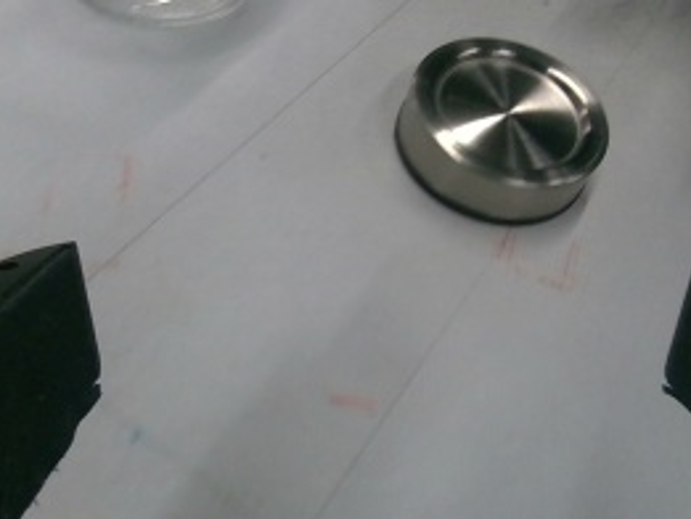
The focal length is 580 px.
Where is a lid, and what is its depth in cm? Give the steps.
Position in the image: (501, 128)
Edges: (410, 86), (588, 174)
Apparent span = √((588 - 410)² + (174 - 86)²) = 199 px
Physical span ≈ 6.7 cm
Distance = focal length · physical span / apparent span = 580 · 6.7 / 199 = 19.5 cm
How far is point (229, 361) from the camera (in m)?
0.160
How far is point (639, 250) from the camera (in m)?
0.202
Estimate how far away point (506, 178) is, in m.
0.183
